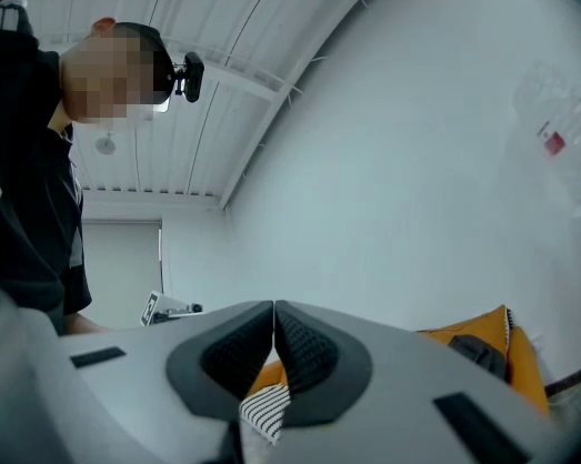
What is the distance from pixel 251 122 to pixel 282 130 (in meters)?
0.409

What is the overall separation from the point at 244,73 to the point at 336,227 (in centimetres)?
154.5

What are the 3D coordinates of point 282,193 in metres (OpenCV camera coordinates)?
(-0.070, -0.361, 1.556)

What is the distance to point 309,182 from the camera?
1301 mm

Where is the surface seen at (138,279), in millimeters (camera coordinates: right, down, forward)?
(-1954, 664, 1663)

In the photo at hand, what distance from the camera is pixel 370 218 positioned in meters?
0.950

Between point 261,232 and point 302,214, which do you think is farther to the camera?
point 261,232

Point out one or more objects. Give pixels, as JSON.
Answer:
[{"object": "backpack", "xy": [479, 354]}]

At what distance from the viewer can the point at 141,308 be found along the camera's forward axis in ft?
5.118

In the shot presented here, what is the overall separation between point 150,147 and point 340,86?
6.507 ft

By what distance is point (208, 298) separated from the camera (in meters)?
1.890

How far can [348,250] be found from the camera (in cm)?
106.5

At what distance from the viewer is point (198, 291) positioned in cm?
185.8

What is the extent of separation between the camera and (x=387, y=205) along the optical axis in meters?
0.870

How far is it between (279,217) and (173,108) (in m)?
1.503

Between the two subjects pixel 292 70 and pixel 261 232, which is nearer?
pixel 292 70

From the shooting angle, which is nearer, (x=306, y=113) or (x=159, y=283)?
(x=306, y=113)

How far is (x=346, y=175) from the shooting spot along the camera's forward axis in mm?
1060
